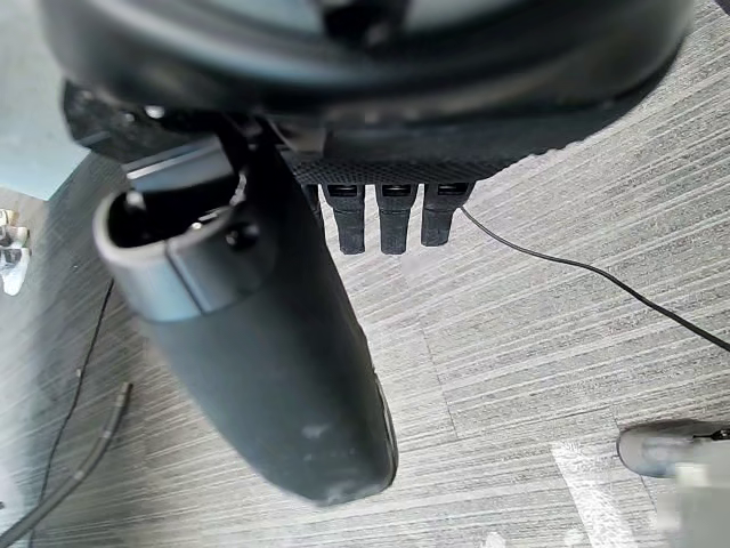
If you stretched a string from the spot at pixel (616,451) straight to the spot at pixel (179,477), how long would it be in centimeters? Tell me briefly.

Just about 106.5 centimeters.

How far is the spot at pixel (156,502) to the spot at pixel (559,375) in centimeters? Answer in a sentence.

I'd say 114.9 centimeters.

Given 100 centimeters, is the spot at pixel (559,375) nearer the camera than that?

Yes

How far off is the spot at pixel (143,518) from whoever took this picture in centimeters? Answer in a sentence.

The depth is 101.9 centimeters.

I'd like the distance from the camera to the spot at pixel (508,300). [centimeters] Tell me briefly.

About 61.1 centimeters from the camera.

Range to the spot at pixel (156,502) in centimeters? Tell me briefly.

Approximately 100.2 centimeters.

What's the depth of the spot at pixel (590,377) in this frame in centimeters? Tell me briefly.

53.2 centimeters from the camera.

